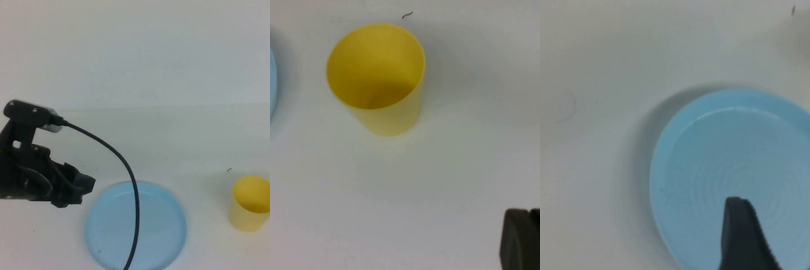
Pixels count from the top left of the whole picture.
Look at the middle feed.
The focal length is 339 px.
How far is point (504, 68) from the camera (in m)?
0.346
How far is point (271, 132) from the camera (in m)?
0.356
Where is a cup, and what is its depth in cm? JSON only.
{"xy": [377, 78], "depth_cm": 33.0}
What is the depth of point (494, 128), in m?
0.328
